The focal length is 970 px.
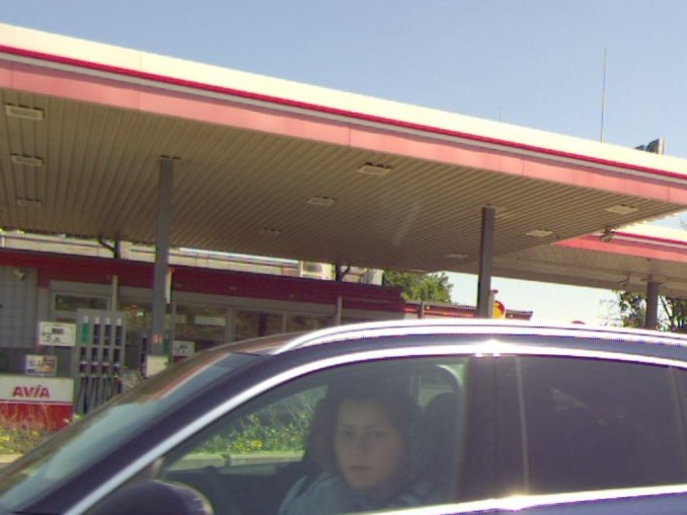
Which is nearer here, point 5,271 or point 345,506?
point 345,506

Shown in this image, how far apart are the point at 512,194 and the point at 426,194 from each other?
182 centimetres

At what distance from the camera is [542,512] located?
2.94 metres

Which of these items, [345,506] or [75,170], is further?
[75,170]

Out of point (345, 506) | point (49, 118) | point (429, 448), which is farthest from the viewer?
point (49, 118)

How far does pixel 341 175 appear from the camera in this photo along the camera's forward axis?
60.5ft

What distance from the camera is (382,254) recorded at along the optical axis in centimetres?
2928

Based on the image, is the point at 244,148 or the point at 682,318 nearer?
the point at 244,148

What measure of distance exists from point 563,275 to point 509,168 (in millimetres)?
15649

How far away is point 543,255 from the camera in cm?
2697

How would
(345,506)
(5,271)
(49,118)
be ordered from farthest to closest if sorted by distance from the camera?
(5,271) > (49,118) > (345,506)

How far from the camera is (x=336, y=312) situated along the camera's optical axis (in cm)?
3006

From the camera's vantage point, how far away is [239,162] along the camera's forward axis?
18.5m

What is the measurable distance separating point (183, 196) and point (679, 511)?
20.7 metres

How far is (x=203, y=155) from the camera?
18267mm

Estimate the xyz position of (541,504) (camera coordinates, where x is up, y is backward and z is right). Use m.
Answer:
(-0.78, -3.13, 0.64)

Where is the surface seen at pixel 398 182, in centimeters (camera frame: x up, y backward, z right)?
(136, -1890, 108)

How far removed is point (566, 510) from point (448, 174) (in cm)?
1504

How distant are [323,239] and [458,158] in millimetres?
11329

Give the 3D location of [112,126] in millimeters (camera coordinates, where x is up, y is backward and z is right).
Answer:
(1881, -16713, -3405)

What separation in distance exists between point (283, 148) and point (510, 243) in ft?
31.7

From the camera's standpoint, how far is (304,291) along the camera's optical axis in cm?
3006

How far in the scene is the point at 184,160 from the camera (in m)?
18.8
